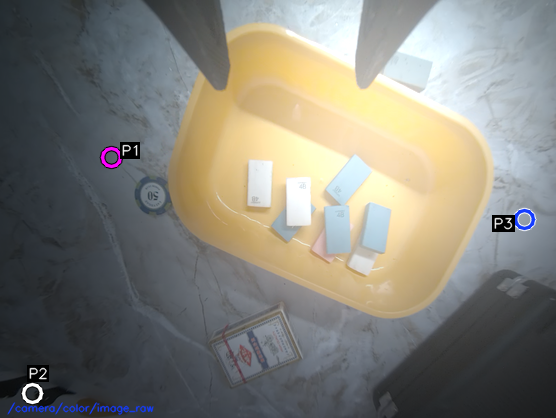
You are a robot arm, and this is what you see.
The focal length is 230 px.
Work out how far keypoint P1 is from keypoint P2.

290 mm.

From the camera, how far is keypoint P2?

301 mm.

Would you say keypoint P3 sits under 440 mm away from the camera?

Yes.

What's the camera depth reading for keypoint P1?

258 mm.

